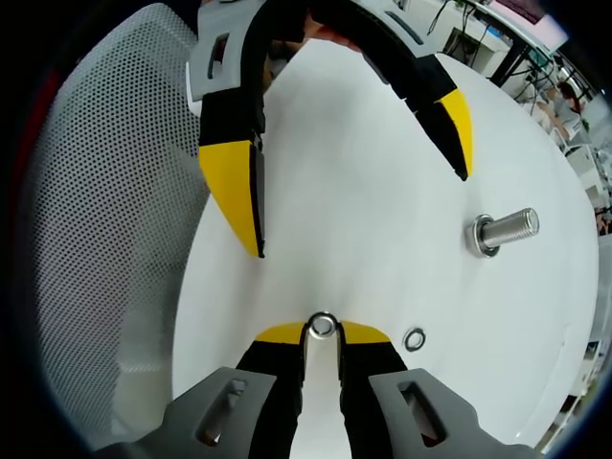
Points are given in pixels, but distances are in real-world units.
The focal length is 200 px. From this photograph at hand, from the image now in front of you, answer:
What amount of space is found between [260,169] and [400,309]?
0.409 ft

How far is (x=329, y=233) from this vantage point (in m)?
0.137

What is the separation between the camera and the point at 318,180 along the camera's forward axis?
146 millimetres

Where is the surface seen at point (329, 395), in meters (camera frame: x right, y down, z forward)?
(0.016, 0.120, 0.111)

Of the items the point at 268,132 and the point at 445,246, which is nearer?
the point at 445,246

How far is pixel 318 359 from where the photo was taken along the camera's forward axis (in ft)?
0.387

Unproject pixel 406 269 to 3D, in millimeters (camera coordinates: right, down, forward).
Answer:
(71, 28, 129)

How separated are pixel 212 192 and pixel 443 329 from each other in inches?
6.88

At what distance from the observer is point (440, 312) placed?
0.119 metres

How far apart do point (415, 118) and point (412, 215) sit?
106 mm

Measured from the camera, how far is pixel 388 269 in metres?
0.129

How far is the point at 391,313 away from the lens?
0.123 meters

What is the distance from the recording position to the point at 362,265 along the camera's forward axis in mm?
131

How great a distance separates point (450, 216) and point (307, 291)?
0.419ft

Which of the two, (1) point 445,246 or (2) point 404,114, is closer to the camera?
(1) point 445,246

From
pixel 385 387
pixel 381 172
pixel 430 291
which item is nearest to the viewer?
pixel 385 387

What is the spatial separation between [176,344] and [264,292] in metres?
0.096

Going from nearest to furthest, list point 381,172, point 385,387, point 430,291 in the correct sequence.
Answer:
1. point 385,387
2. point 430,291
3. point 381,172

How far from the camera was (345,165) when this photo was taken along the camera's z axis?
0.148 metres

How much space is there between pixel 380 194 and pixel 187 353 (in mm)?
198

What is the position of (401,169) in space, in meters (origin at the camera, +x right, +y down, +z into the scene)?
(0.076, -0.049, 0.145)

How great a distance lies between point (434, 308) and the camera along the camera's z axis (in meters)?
0.121

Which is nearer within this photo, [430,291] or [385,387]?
[385,387]
